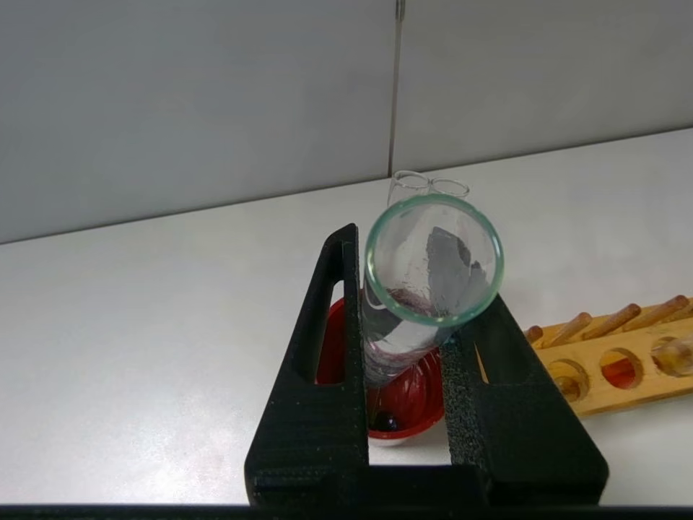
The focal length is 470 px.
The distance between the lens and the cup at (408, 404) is 11.9in.
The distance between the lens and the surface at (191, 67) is 10.9in.
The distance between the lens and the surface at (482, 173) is 16.1in.
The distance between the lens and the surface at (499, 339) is 3.6in.
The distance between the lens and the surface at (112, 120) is 12.0in.
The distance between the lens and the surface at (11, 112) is 11.3in.
